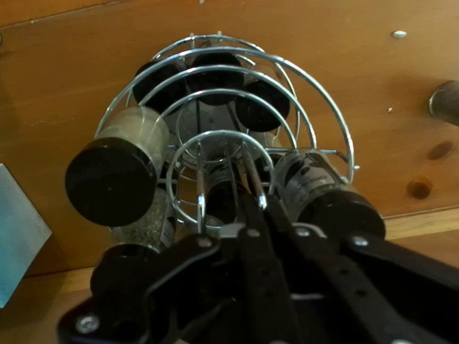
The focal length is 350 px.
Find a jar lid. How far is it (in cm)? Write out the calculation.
Location: (110, 178)
Edges: (81, 214), (143, 152)
Size in pixels = √((143 - 81)² + (214 - 152)²) = 88 px
Real size ≈ 4.8 cm
Depth = focal length × real size / size in pixels = 350 × 4.8 / 88 = 19.1 cm
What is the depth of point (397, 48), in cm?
35.4
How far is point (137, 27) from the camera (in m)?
0.344
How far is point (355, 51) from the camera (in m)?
0.354
